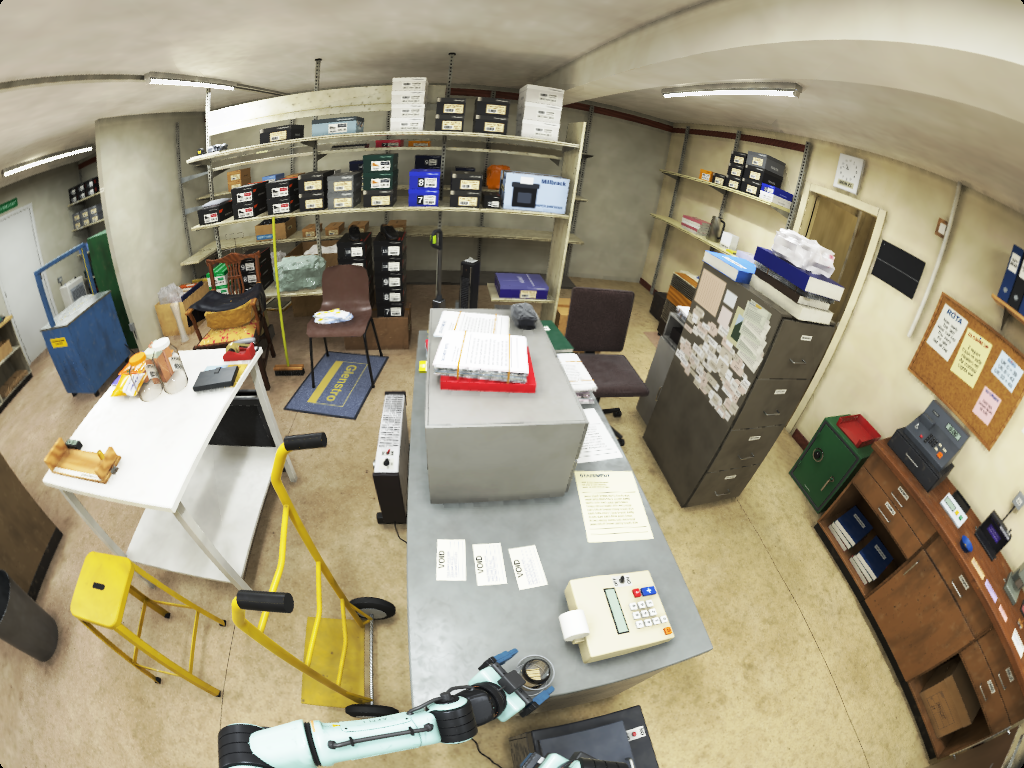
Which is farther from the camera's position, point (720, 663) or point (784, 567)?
point (784, 567)

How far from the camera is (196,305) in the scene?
2109 mm

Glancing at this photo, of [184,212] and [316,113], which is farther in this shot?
[184,212]

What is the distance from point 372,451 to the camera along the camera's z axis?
7.187 ft

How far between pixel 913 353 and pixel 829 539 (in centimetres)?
136.0

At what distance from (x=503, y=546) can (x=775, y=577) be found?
69.63 inches

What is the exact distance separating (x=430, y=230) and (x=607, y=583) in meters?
4.218

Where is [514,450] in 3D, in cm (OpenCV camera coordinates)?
(0.7, 17.4, 99.8)

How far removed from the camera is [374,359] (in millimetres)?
2988

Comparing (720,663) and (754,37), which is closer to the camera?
(754,37)

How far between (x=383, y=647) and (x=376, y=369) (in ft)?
6.805

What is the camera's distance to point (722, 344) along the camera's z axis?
5.656 ft

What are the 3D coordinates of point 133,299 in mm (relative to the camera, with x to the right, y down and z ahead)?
(-3736, -834, 2410)

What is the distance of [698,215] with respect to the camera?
12.626 ft

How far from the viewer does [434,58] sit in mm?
2259

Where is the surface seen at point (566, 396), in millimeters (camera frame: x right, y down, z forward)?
(152, 35, 1064)

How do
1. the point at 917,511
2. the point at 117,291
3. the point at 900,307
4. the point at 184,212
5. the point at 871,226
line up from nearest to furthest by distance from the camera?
the point at 917,511, the point at 900,307, the point at 117,291, the point at 871,226, the point at 184,212

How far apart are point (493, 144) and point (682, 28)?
3477mm

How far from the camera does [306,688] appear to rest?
3.406 ft

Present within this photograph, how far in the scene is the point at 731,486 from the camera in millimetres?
2010

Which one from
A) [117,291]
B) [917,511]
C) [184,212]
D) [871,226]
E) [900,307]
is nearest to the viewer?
[917,511]

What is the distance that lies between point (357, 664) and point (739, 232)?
4.470m

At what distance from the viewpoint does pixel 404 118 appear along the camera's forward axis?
2111 millimetres
